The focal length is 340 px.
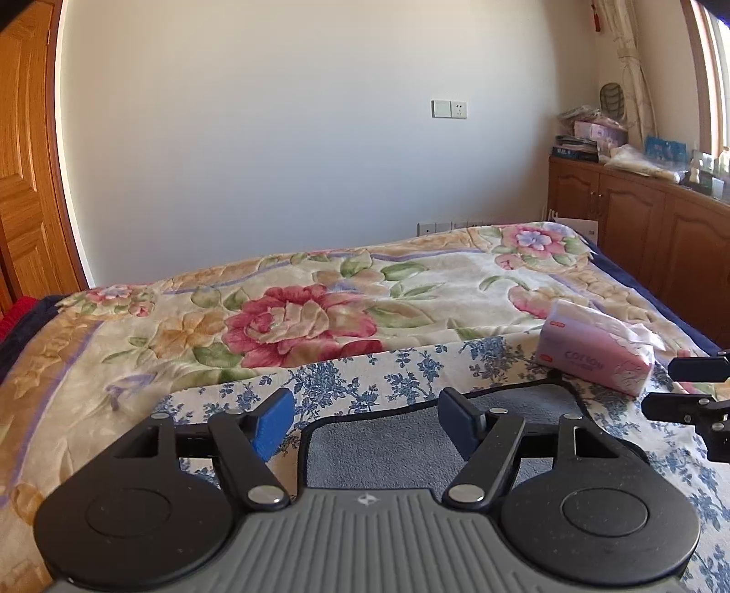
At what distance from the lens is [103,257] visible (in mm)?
1354

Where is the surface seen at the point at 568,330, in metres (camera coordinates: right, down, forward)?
(0.240, 0.018, 0.357)

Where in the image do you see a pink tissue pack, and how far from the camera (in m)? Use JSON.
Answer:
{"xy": [598, 356], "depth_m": 0.330}

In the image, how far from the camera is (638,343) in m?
0.298

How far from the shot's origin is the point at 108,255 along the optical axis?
1357mm

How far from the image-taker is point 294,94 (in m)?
1.206

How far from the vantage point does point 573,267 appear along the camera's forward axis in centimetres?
70.2

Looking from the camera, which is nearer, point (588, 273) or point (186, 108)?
point (588, 273)

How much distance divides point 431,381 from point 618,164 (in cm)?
136.8

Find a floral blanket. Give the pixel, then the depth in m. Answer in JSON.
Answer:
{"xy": [297, 315], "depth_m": 0.598}

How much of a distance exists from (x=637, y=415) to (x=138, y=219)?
6.055 ft

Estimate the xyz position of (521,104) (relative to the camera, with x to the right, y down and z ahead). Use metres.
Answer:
(0.772, -1.067, 1.338)

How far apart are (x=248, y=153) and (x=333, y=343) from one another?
47.10 inches

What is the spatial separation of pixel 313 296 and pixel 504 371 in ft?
1.273

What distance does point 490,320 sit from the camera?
52.7cm

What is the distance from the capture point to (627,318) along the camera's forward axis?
1.647 ft

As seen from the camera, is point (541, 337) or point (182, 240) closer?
point (541, 337)

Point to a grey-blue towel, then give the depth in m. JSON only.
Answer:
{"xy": [411, 447], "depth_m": 0.297}

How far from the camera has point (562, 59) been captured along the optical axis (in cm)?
121.0

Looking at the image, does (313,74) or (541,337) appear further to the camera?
(313,74)
